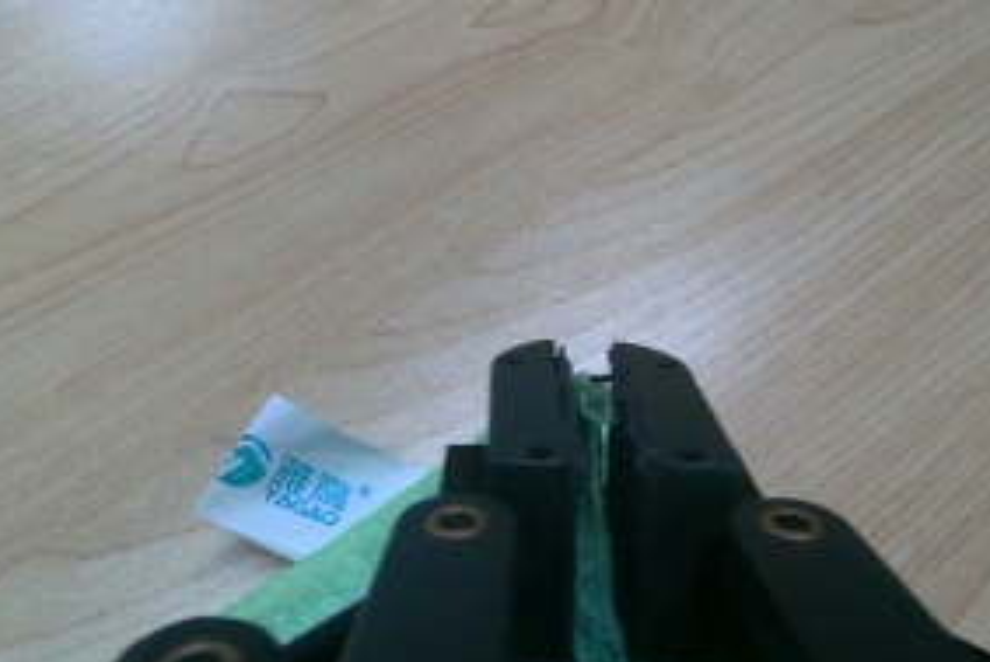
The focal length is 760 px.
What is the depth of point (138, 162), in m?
0.142
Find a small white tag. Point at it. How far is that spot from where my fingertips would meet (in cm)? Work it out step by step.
Where the fingertips would meet: pixel (565, 387), depth ≈ 10.8 cm
Small white tag: pixel (302, 481), depth ≈ 10.4 cm
Forward = object depth - fingertip depth = 10.4 - 10.8 = -0.4 cm
Right of the fingertips ≈ -3.6 cm
Down from the fingertips ≈ 1.3 cm
Straight-line distance = sqrt(forward^2 + right^2 + down^2) = sqrt((-0.4)^2 + (-3.6)^2 + 1.3^2) = 3.8 cm
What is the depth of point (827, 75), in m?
0.172
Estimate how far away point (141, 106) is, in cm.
14.7
